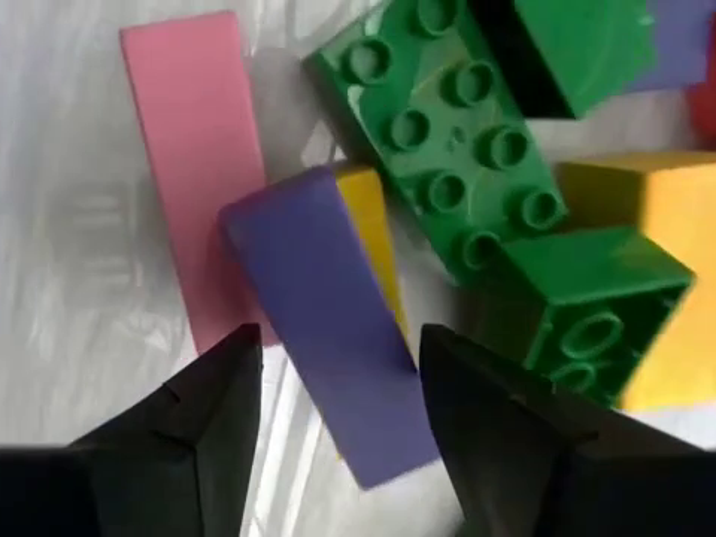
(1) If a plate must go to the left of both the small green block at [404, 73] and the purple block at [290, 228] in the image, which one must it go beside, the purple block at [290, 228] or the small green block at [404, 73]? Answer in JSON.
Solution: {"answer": "the purple block"}
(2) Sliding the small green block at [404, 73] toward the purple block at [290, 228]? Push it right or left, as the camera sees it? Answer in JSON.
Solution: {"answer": "left"}
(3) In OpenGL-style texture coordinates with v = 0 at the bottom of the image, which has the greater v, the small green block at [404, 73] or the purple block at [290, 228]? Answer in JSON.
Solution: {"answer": "the small green block"}
